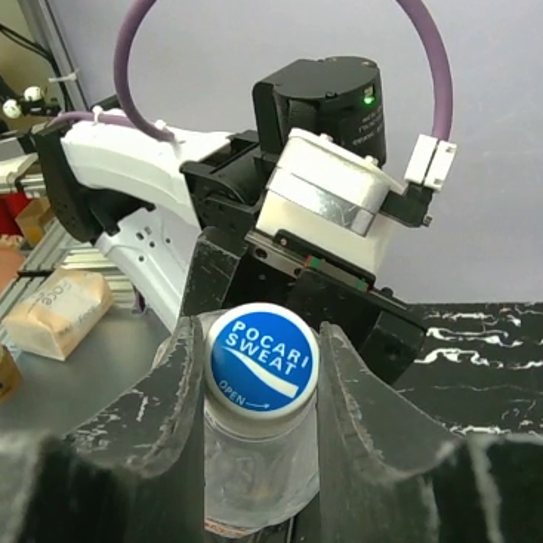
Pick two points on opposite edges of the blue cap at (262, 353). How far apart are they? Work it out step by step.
True span: about 2.7 cm
Endpoints: (262, 304), (262, 417)
Span in pixels = 417 - 304 = 113 px
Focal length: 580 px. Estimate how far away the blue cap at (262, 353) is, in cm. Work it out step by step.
Depth = focal length * true span / span in pixels = 580 * 2.7 / 113 = 13.9 cm
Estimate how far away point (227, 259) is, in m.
0.252
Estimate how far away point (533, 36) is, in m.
0.648
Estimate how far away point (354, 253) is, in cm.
25.8
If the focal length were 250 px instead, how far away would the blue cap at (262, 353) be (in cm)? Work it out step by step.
Depth = focal length * true span / span in pixels = 250 * 2.7 / 113 = 6.0 cm
